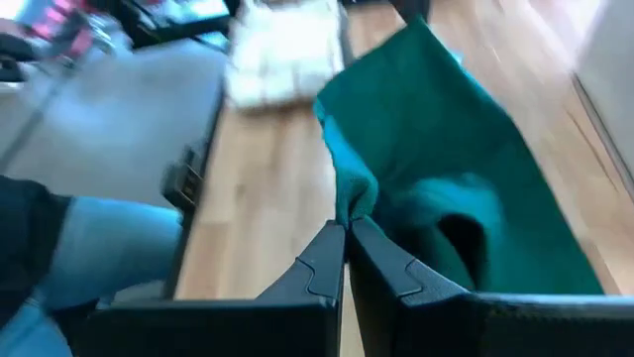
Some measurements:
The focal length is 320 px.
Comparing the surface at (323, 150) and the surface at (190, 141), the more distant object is the surface at (190, 141).
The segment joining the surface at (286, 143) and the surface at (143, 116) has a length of 71in.
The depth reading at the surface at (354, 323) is 13in.
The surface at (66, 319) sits 26in from the camera.
